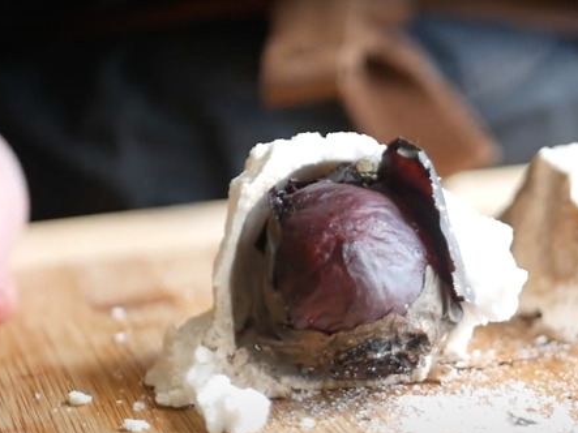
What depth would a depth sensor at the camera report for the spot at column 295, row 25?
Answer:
About 1046mm.
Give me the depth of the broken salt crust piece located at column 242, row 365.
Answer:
About 733mm.
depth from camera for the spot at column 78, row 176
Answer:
About 1058mm.
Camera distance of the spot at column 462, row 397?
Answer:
About 739mm.
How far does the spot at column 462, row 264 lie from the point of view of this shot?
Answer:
About 731mm.
